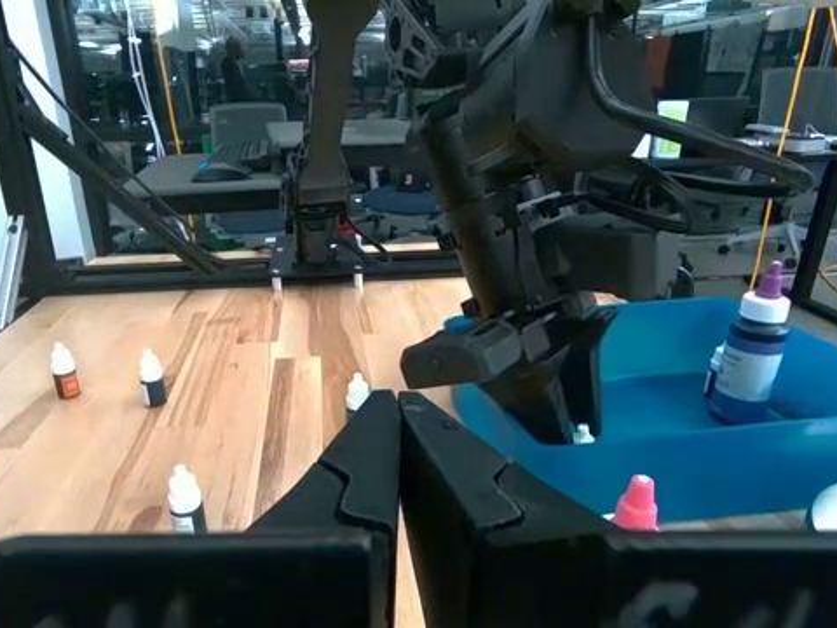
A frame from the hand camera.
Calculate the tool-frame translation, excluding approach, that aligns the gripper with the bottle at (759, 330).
right by 0.284 m and down by 0.092 m
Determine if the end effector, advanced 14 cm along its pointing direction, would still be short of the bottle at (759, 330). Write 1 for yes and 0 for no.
1
